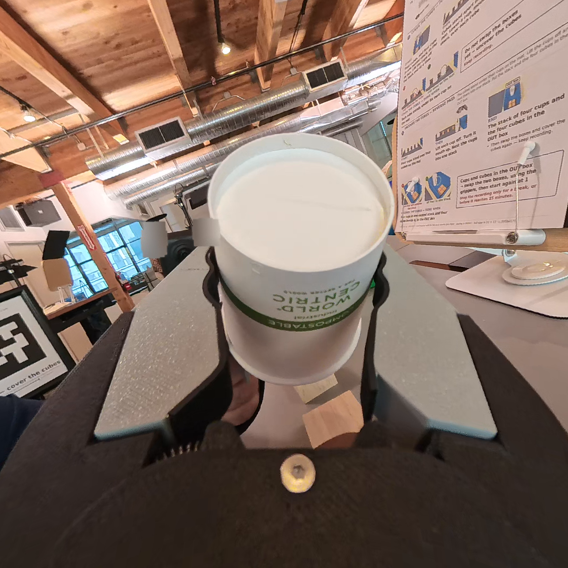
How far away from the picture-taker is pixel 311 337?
4.77 inches

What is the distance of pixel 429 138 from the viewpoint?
1.355ft

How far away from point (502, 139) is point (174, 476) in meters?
0.402

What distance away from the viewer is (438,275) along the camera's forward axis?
1.848ft

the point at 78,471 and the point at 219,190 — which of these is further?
the point at 219,190

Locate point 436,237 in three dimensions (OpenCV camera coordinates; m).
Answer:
(0.208, -0.065, 0.387)

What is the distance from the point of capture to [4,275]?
1825 millimetres

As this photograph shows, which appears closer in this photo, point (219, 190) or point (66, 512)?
point (66, 512)

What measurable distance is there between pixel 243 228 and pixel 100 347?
2.05 inches

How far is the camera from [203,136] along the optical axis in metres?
4.609

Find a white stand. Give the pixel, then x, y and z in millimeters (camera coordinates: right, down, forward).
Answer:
(564,273), at (370, -16, 371)

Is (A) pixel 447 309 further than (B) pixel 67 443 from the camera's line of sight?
Yes

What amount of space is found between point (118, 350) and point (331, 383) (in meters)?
0.337

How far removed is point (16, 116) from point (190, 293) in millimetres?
5465

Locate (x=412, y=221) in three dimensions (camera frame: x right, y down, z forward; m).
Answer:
(0.210, -0.105, 0.467)

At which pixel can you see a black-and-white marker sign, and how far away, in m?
[0, 345], 0.872 m

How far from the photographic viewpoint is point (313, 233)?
0.098m

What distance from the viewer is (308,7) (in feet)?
12.679

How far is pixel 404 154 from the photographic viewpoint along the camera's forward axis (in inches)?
18.81
